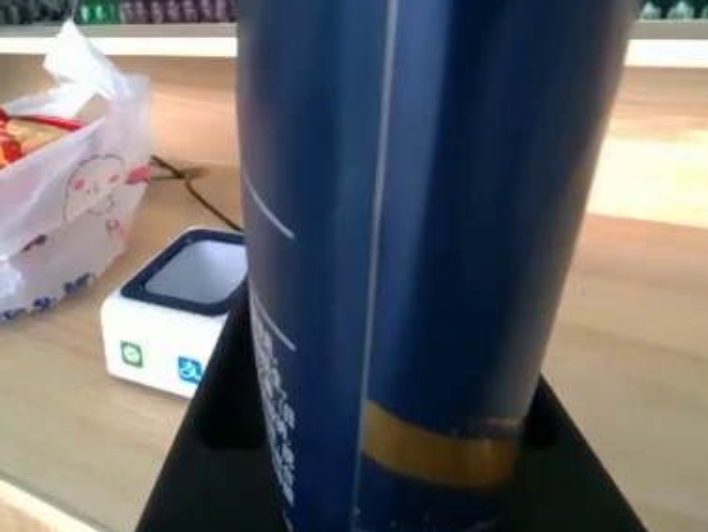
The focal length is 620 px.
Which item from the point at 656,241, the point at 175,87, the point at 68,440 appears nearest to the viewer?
the point at 68,440

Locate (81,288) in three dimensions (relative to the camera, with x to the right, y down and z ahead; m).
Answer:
(-0.223, 0.019, 0.490)

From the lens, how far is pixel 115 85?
20.86 inches

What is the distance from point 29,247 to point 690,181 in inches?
20.87

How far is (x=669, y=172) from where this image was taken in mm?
534

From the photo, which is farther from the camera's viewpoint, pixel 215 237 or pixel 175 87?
pixel 175 87

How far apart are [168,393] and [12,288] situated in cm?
16.3

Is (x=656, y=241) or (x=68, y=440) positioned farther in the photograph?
(x=656, y=241)

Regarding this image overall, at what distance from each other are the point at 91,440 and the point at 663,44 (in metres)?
0.462

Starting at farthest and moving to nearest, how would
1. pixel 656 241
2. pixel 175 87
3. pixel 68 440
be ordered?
1. pixel 175 87
2. pixel 656 241
3. pixel 68 440

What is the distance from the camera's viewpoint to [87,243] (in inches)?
19.23

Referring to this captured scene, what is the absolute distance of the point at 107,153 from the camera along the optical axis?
0.498 m

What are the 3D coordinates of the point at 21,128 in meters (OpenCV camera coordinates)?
(-0.267, -0.110, 0.479)

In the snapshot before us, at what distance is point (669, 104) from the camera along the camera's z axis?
50.9cm

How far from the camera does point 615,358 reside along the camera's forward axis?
1.263 ft

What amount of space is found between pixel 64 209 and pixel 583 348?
1.252 feet

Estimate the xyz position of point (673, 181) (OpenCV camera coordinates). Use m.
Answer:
(0.269, -0.071, 0.536)

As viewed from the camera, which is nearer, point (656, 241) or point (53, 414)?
point (53, 414)

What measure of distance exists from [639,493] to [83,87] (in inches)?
21.40

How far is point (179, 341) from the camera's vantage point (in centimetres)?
33.8

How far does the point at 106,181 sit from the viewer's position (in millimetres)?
505

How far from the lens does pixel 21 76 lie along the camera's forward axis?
87.8cm

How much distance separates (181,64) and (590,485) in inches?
29.26
